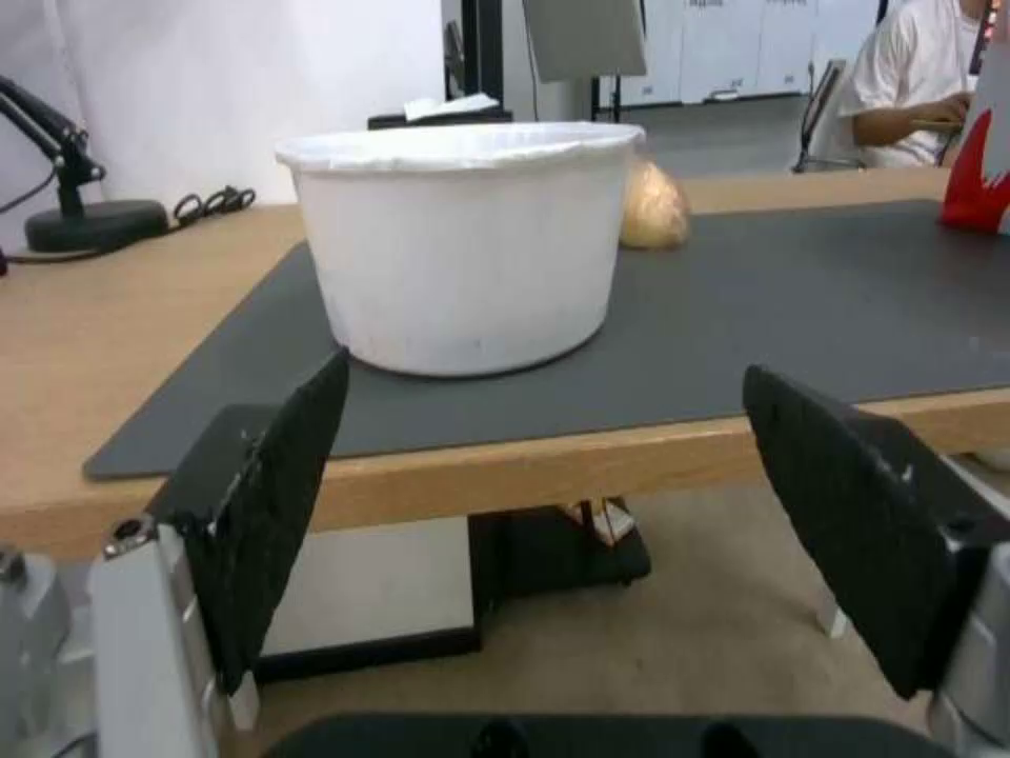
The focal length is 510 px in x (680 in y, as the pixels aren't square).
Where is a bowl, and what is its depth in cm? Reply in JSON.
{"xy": [462, 254], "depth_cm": 25.7}
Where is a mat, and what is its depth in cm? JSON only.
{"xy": [788, 303], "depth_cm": 38.0}
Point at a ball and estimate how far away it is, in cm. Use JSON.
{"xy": [651, 204], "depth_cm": 48.0}
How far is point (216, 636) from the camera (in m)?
0.078
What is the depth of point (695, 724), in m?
0.051
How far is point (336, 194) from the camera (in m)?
0.253
